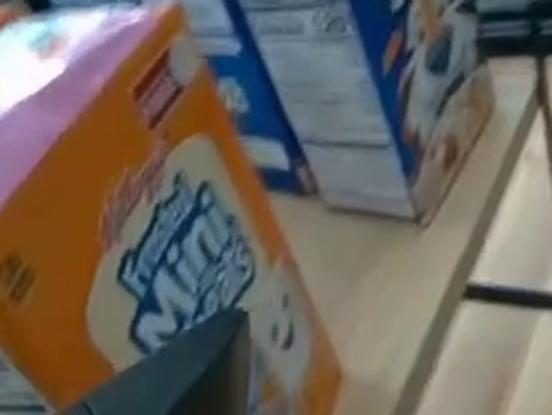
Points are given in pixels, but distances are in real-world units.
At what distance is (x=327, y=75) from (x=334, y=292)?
7.0 centimetres

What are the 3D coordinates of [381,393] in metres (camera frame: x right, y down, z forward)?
(0.030, 0.052, 0.202)

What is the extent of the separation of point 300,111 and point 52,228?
0.440 ft

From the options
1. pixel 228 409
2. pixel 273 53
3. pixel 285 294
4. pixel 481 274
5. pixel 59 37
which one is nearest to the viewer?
pixel 228 409

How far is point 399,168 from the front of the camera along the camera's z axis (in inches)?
9.06

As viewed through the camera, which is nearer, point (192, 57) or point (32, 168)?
point (32, 168)

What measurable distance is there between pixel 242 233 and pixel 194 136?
0.082 feet

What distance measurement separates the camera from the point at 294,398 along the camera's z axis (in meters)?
0.178

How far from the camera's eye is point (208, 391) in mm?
84

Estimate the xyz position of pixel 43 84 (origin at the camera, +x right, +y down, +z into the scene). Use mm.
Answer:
(-37, -20, 123)

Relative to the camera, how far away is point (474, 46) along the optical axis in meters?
0.257

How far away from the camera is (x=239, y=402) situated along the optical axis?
98 mm

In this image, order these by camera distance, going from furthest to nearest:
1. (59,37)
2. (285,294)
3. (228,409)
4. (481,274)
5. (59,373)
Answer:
(481,274)
(285,294)
(59,37)
(59,373)
(228,409)

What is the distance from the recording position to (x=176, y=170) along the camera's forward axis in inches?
5.41

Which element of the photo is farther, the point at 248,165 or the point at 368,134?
the point at 368,134

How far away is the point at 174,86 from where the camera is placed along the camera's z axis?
136mm

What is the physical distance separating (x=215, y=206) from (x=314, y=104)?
0.092m

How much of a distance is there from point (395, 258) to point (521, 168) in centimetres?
26.6

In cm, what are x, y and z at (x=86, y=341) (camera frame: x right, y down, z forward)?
(-3.0, 2.1, 12.0)

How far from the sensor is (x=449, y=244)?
23.5 cm

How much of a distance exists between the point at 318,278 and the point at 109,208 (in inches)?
5.17

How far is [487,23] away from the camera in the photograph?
59.8cm

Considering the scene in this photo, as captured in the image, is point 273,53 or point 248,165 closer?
point 248,165
